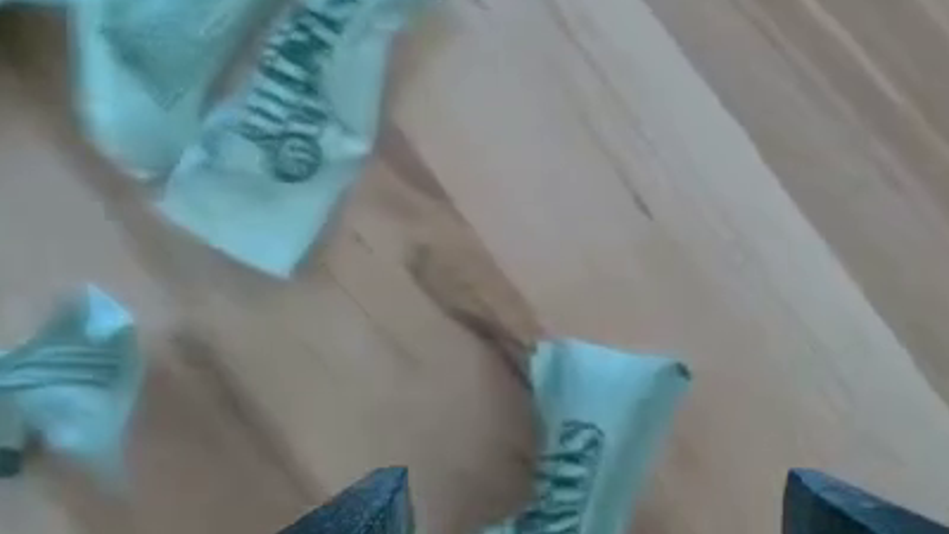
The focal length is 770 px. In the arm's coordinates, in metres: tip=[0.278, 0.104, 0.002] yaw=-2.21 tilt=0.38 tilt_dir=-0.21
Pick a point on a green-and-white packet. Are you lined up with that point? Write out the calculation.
Green-and-white packet: pixel (546, 518)
Where the gripper would land: (616, 490)
Gap right in the picture ≈ -0.010 m
Gap up in the picture ≈ -0.005 m
Picture right, in the arm's axes = (cos(yaw), sin(yaw)) = (cos(-2.21), sin(-2.21)) = (-0.597, -0.803)
Picture up, in the arm's axes = (-sin(yaw), cos(yaw)) = (0.803, -0.597)
Move = gap right × picture right + gap up × picture up = -0.010 × (-0.597, -0.803) + (-0.005) × (0.803, -0.597) = (0.002, 0.011) m
Goal = tip + move = (0.278, 0.104) + (0.002, 0.011) = (0.280, 0.115) m
Distance to move = √(0.002² + 0.011²) = 0.011 m
Lined up (within 0.02 m)? 0.011 < 0.02, so yes
